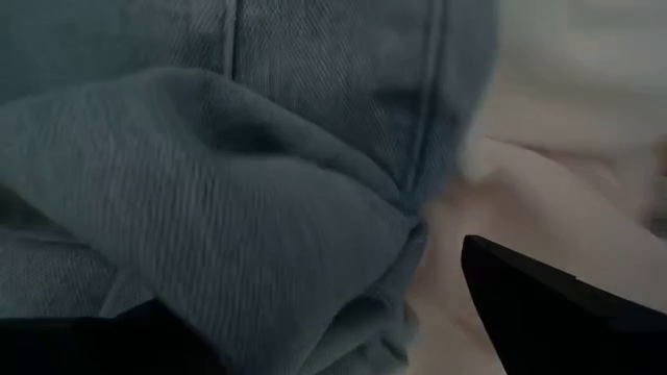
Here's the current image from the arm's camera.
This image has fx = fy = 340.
<question>What left-right and up-down translation of the end effector aligns it with the grey garment near (230, 130), leaving depth alone?
[A] 43 millimeters to the left and 35 millimeters down
[B] 43 millimeters to the right and 35 millimeters up
[C] 43 millimeters to the left and 35 millimeters up
[D] 43 millimeters to the right and 35 millimeters down</question>
<answer>C</answer>
<question>Question for the scene: gripper goes 60 millimeters ahead in its facing direction — is the pale pink-white garment near (549, 193) still beyond it?
[A] No
[B] Yes</question>
<answer>A</answer>
<question>How much do the fingers need to go left or right to get in line with the pale pink-white garment near (549, 193)?
[A] 82 millimeters to the left
[B] 82 millimeters to the right</question>
<answer>B</answer>
<question>Forward distance along the gripper's pointing direction, fingertips to the grey garment near (230, 130) in mm?</question>
<answer>9 millimeters.</answer>
